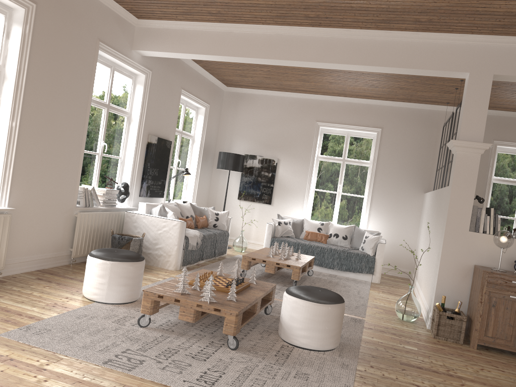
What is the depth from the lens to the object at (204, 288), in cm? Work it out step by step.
Opposite edges: (208, 278), (202, 296)
Physical size across the view ≈ 14.7 cm
Size in the image = sqrt((208 - 202)^2 + (296 - 278)^2) = 19 px
Focal length ≈ 450 px
Depth = focal length * physical size / size in the image = 450 * 14.7 / 19 = 348.2 cm
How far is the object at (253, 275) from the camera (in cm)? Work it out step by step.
Opposite edges: (254, 266), (255, 284)
Physical size across the view ≈ 17.3 cm
Size in the image = sqrt((255 - 254)^2 + (284 - 266)^2) = 18 px
Depth = focal length * physical size / size in the image = 450 * 17.3 / 18 = 432.5 cm
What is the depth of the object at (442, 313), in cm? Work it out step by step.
Opposite edges: (442, 295), (441, 336)
Physical size across the view ≈ 41.1 cm
Size in the image = sqrt((442 - 441)^2 + (336 - 295)^2) = 41 px
Depth = focal length * physical size / size in the image = 450 * 41.1 / 41 = 451.1 cm
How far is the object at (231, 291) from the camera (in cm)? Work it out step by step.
Opposite edges: (235, 279), (231, 300)
Physical size across the view ≈ 17.2 cm
Size in the image = sqrt((235 - 231)^2 + (300 - 279)^2) = 21 px
Depth = focal length * physical size / size in the image = 450 * 17.2 / 21 = 368.6 cm
